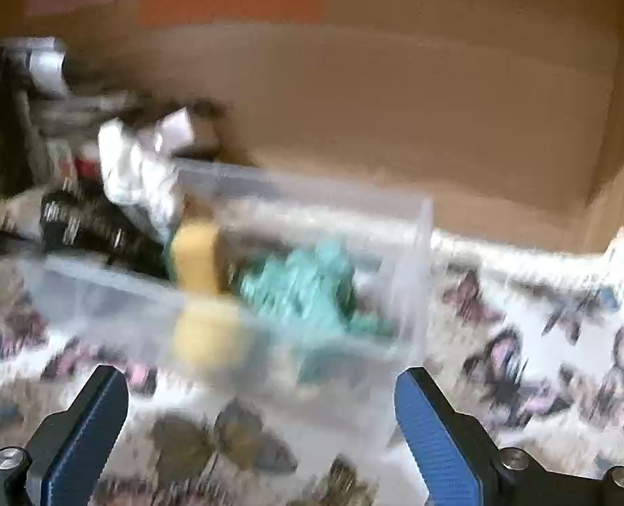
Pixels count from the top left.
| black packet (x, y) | (94, 224) |
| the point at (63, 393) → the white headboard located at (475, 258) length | white headboard not visible |
